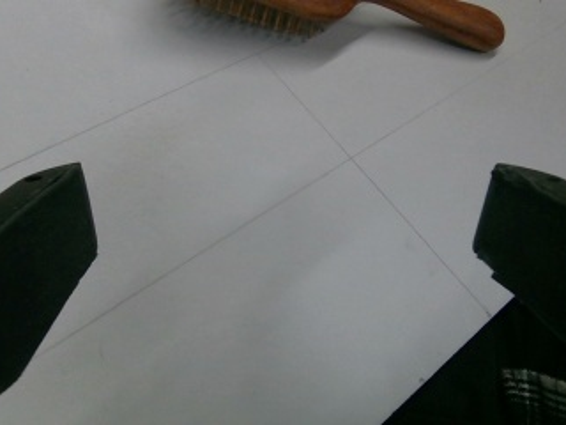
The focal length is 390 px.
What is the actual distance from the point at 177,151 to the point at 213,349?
0.343ft

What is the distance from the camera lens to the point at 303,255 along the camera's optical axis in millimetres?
193

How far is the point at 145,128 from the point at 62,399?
0.448ft

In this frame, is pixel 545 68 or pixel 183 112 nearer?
pixel 183 112

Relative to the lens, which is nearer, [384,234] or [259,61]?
[384,234]

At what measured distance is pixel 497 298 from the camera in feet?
0.657

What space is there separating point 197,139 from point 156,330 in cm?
10.3

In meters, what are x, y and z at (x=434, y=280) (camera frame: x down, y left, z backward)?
(0.034, -0.076, -0.199)

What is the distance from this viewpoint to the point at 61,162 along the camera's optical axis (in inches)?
7.56

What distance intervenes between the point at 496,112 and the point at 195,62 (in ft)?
0.633

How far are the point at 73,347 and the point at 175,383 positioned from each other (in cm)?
4.6

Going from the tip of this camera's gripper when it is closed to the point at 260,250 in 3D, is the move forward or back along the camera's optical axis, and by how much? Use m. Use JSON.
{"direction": "forward", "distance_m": 0.083}

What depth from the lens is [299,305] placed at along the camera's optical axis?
0.182 meters

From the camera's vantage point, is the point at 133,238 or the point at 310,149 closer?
the point at 133,238

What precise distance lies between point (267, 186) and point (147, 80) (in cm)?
9.8

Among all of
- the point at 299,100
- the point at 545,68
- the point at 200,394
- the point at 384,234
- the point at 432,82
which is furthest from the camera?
the point at 545,68

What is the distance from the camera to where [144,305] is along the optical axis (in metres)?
0.170

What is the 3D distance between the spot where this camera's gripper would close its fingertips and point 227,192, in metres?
0.097

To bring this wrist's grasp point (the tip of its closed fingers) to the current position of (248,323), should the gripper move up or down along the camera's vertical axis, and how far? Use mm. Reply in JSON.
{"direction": "down", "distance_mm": 55}

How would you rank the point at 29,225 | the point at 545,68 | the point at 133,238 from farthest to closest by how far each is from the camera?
the point at 545,68, the point at 133,238, the point at 29,225

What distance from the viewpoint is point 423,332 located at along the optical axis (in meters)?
0.187

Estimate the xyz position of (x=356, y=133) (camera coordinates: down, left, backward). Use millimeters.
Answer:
(-46, -43, -229)

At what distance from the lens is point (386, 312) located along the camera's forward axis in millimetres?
188

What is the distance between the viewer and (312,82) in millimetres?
241

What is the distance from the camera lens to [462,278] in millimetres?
201

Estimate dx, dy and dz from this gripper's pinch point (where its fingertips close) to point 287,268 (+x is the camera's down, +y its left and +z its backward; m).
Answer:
(0.032, -0.004, -0.081)

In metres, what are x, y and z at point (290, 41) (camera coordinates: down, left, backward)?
(-0.112, -0.005, -0.252)
